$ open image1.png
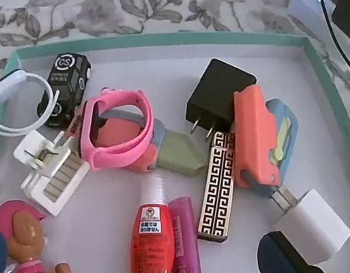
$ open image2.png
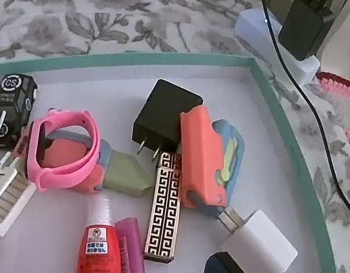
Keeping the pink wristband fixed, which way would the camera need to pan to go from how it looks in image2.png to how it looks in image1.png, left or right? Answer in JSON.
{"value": "left"}
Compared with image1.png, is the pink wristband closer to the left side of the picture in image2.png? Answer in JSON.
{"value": "yes"}
